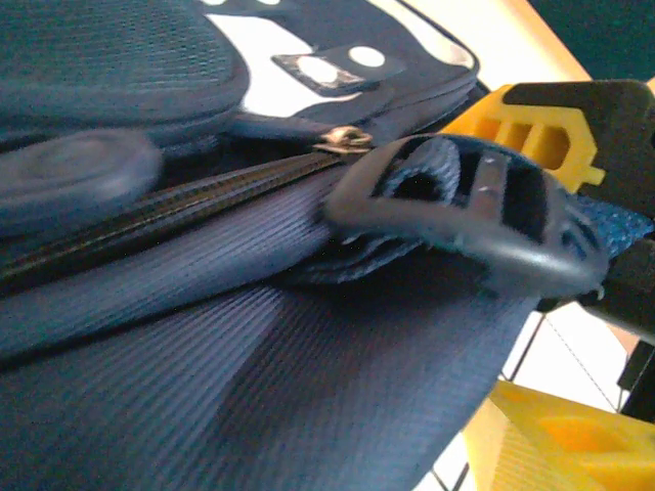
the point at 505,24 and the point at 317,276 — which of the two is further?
the point at 505,24

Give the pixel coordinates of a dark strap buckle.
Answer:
(461,211)

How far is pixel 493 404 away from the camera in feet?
0.255

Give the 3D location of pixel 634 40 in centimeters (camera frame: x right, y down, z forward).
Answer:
(28.4, -19.1, 37.0)

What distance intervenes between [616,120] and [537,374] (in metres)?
0.268

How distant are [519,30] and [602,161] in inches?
16.47

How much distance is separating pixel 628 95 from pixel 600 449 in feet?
0.229

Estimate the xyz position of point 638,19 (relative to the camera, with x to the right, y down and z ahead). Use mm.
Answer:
(283, -206, 364)

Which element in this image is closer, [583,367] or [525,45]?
[583,367]

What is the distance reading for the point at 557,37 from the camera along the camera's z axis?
402 millimetres

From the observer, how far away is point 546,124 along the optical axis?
3.88 inches

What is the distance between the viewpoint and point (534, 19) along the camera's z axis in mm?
408

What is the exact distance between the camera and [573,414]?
0.234ft

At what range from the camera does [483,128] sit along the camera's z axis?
117 millimetres

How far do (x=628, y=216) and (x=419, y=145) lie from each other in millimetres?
45

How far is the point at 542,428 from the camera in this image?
2.66 inches

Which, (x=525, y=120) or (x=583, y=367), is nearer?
(x=525, y=120)

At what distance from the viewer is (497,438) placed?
0.076m

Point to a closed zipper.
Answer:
(184, 206)
